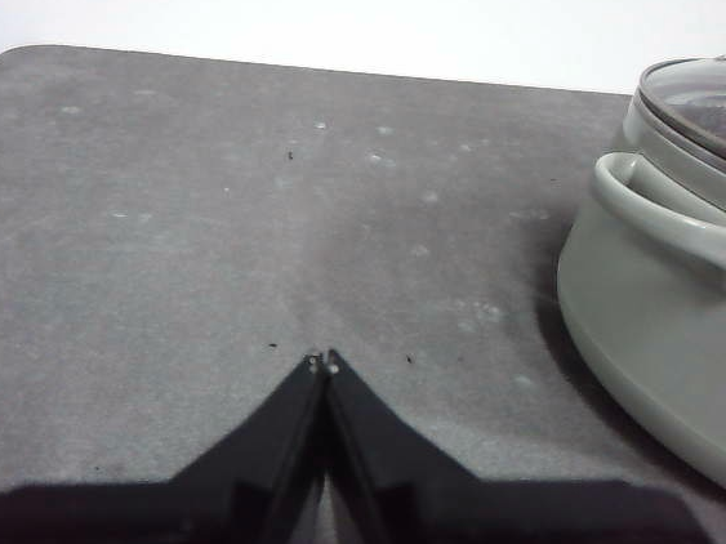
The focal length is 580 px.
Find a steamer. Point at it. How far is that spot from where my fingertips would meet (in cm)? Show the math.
Where the fingertips would meet: at (322, 369), depth ≈ 13.3 cm
Steamer: at (649, 313), depth ≈ 24.7 cm
Forward = object depth - fingertip depth = 24.7 - 13.3 = 11.4 cm
Right of the fingertips ≈ 13.7 cm
Down from the fingertips ≈ 0.0 cm
Straight-line distance = √(forward² + right² + down²) = √(11.4² + 13.7² + 0.0²) = 17.8 cm
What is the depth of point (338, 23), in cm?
72.5
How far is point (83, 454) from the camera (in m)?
0.25
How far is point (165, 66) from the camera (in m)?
0.70
